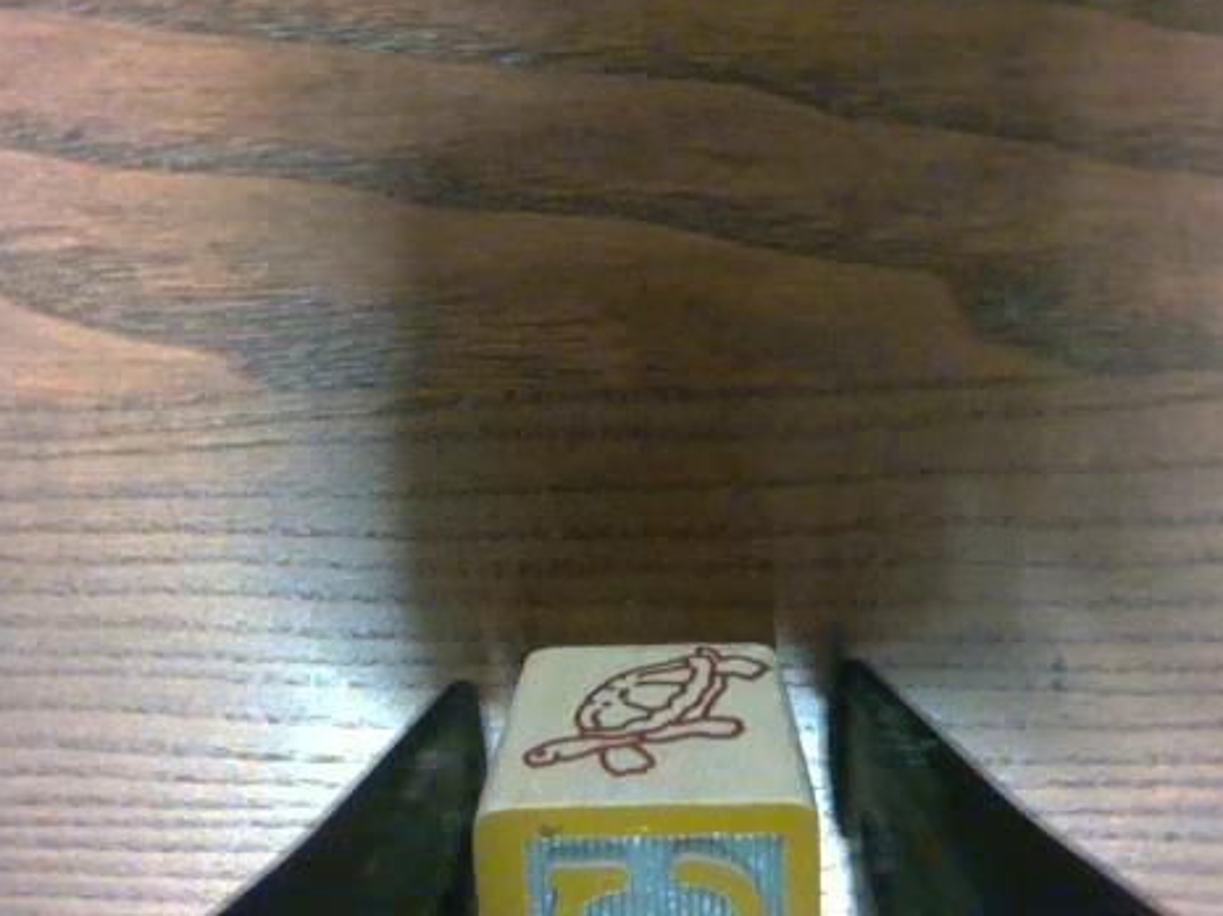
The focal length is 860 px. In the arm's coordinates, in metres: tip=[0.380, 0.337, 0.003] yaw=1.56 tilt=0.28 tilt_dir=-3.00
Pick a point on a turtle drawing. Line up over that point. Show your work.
Turtle drawing: pixel (643, 709)
Where the gripper would land: (636, 751)
Offset right in the picture ≈ 0.001 m
Offset up in the picture ≈ 0.008 m
Picture right, in the arm's axes = (cos(yaw), sin(yaw)) = (cos(1.56), sin(1.56)) = (0.011, 1.000)
Picture up, in the arm's axes = (-sin(yaw), cos(yaw)) = (-1.000, 0.011)
Move = offset right · picture right + offset up · picture up = 0.001 · (0.011, 1.000) + 0.008 · (-1.000, 0.011) = (-0.008, 0.001) m
Goal = tip + move = (0.380, 0.337) + (-0.008, 0.001) = (0.372, 0.338) m
Distance to move = √((-0.008)² + 0.001²) = 0.008 m
Lined up before moving (within 0.02 m)? 0.008 < 0.02, so yes
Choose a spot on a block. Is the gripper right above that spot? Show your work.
Block: pixel (643, 809)
Where the gripper would land: (636, 751)
Offset right in the picture ≈ 0.002 m
Offset up in the picture ≈ 0.007 m, after correcting for the viewing angle (in raw pixels, the point is below the landing spot)
Picture right, in the arm's axes = (cos(yaw), sin(yaw)) = (cos(1.56), sin(1.56)) = (0.011, 1.000)
Picture up, in the arm's axes = (-sin(yaw), cos(yaw)) = (-1.000, 0.011)
Move = offset right · picture right + offset up · picture up = 0.002 · (0.011, 1.000) + 0.007 · (-1.000, 0.011) = (-0.007, 0.002) m
Goal = tip + move = (0.380, 0.337) + (-0.007, 0.002) = (0.373, 0.339) m
Distance to move = √((-0.007)² + 0.002²) = 0.007 m
Lined up (within 0.02 m)? 0.007 < 0.02, so yes
